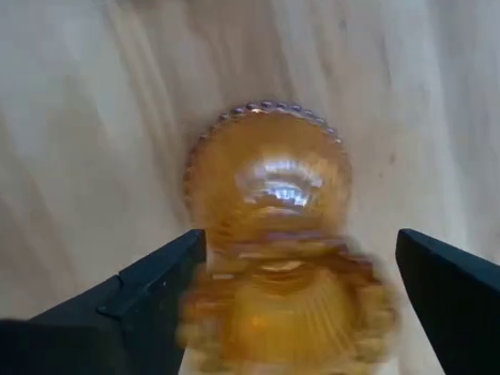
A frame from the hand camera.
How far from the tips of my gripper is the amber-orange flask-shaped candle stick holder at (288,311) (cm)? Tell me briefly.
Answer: Estimated at 2.6 centimetres.
